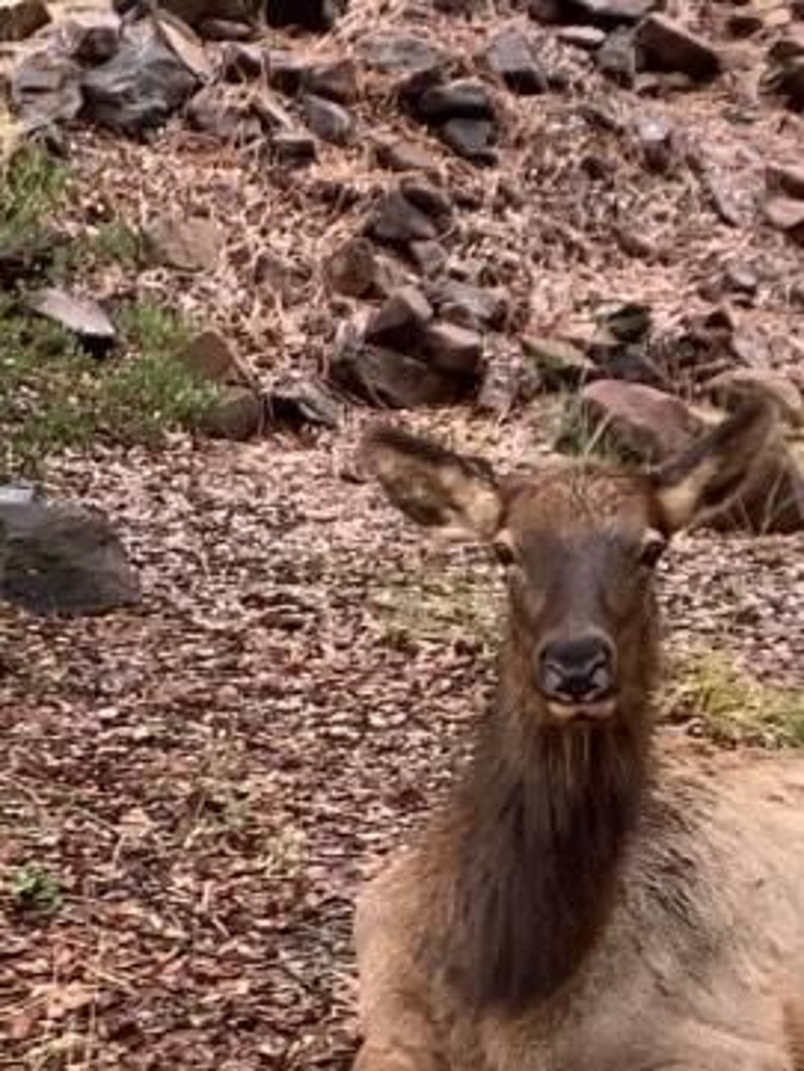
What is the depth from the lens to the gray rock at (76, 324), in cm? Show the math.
Opposite edges: (34, 290), (117, 343)
Actual size parallel to the image plane ≈ 37.9 cm
Apparent size = sqrt((117 - 34)^2 + (343 - 290)^2) = 98 px
Focal length ≈ 2570 px
Distance from the camera = focal length * actual size / apparent size = 2570 * 37.9 / 98 = 993.9 cm
